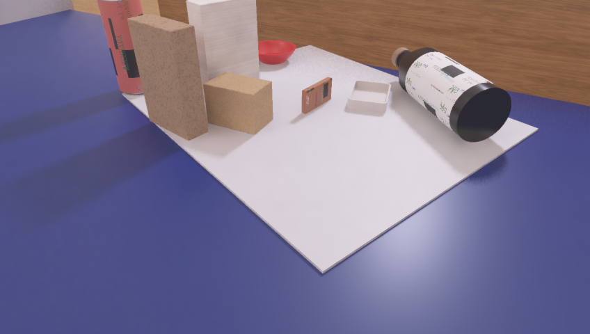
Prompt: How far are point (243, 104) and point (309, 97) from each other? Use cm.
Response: Around 10.0 centimeters

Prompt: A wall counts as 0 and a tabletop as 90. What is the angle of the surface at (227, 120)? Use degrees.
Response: Around 0 degrees

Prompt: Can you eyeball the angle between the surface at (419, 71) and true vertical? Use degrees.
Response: Around 32 degrees

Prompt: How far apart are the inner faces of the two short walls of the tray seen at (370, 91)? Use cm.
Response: Around 6.8 centimeters

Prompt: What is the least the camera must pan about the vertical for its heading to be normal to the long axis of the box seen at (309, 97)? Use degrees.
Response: Around 52 degrees

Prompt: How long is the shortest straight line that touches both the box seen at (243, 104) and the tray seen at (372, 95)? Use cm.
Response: Around 10.7 centimeters

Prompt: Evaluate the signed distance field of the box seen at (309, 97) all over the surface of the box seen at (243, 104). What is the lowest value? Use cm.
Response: Around 4.2 centimeters

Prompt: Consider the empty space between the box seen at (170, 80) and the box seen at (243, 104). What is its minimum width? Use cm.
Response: Around 1.5 centimeters

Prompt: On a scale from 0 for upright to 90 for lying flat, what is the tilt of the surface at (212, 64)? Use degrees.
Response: Around 0 degrees

